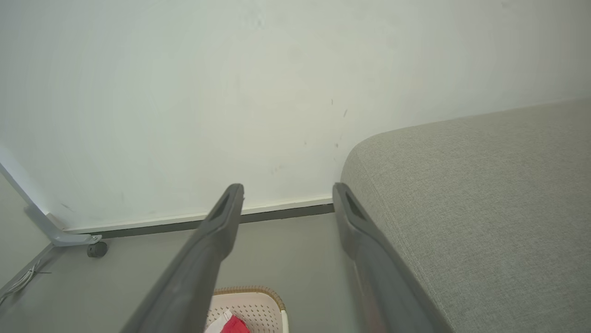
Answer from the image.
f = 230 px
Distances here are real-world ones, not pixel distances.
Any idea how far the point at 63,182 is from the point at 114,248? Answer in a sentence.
A string stretched from the point at 63,182 to the point at 114,248 would measure 29.4 cm.
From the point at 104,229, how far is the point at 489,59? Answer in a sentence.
The distance from the point at 104,229 to the point at 489,59 is 136.8 cm.
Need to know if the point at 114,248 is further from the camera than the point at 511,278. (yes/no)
Yes
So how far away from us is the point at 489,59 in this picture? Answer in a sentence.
The estimated depth of the point at 489,59 from the camera is 52.9 cm.
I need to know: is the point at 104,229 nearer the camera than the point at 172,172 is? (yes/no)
No
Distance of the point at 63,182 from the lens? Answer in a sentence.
The camera sees the point at 63,182 at a depth of 75.8 cm.
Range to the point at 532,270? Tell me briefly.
The depth of the point at 532,270 is 18.2 cm.
